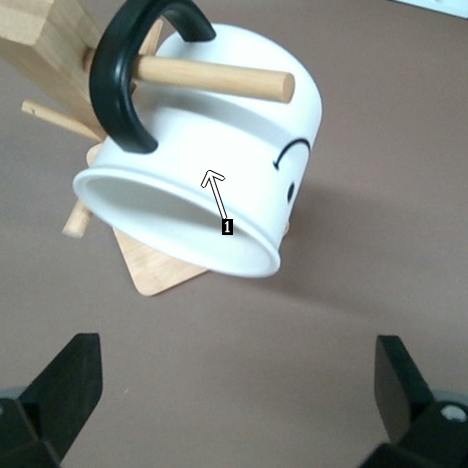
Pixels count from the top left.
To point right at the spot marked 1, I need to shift 12 mm left and 65 mm up.
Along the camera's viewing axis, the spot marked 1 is 181 mm out.
